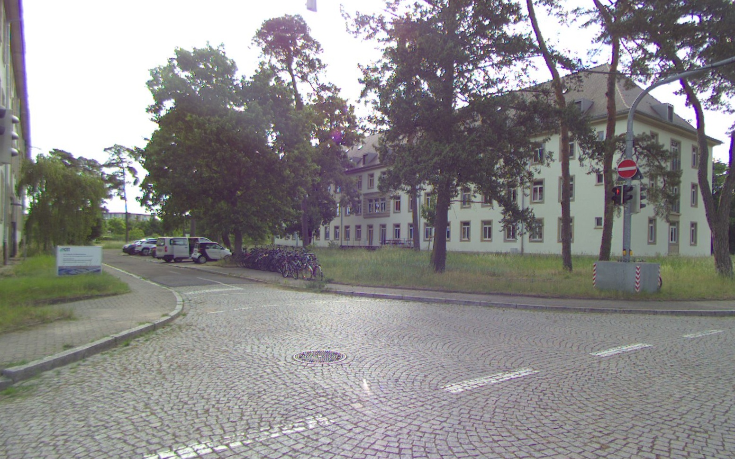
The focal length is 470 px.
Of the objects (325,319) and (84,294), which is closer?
(325,319)

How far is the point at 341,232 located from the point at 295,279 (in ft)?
181

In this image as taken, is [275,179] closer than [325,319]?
No

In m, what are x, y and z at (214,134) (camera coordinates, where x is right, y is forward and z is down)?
(-8.24, 25.13, -4.91)

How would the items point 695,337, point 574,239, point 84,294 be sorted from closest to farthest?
point 695,337, point 84,294, point 574,239

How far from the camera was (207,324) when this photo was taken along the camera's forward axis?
8.88m

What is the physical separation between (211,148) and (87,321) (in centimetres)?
1817

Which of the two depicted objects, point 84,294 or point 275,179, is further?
point 275,179

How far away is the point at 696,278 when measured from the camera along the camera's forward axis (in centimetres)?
1737

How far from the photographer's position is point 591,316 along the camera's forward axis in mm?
10160

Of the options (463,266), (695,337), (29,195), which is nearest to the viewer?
(695,337)

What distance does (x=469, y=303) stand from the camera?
12149 millimetres

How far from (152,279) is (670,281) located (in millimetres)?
19260

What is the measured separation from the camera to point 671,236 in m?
43.1

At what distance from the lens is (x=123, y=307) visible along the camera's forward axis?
10.6 m

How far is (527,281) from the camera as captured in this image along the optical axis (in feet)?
50.7

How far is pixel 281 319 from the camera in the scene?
9.07 metres

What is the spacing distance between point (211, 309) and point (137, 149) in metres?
19.1

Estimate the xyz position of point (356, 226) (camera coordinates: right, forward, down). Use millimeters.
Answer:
(-1680, 68955, -370)

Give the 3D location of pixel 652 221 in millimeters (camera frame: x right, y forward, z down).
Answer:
(24354, 40426, -595)

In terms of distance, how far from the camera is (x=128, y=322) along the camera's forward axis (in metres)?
8.39

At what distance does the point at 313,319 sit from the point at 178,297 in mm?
5496

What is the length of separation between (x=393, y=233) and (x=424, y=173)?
47.3m
